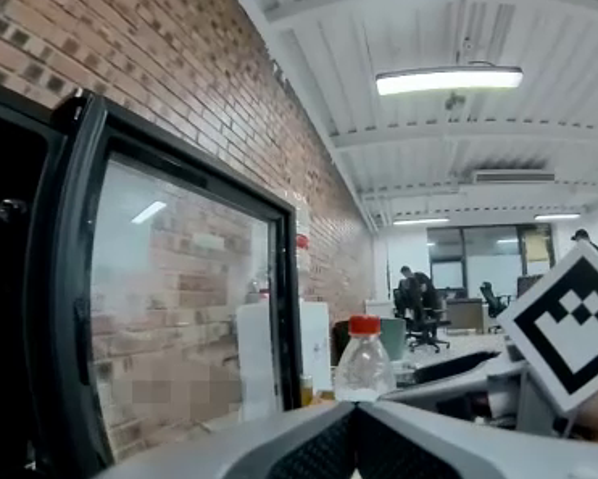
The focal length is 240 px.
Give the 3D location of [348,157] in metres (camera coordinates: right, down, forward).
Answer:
(0.654, -1.142, 3.301)

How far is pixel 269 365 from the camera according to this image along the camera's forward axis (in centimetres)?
40.8

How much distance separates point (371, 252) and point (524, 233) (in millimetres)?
2844

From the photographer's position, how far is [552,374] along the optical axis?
6.8 centimetres

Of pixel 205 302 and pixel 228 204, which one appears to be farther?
pixel 228 204

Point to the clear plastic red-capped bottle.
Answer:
(357, 366)

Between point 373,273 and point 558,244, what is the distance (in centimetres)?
353.7

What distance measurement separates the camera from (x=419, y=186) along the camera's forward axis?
3.815m

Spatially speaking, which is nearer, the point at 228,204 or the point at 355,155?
the point at 228,204

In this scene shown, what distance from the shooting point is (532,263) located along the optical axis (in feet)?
10.037

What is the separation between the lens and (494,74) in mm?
1331

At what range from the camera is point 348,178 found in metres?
3.351

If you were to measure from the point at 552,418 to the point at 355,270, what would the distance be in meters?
3.354

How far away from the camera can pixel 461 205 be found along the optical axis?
12.412ft

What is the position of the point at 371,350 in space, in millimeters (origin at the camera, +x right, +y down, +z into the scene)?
(67, 105, 208)

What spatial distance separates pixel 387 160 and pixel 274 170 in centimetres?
241.5

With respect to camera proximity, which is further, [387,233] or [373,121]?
[387,233]

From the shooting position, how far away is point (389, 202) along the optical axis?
4.120 m
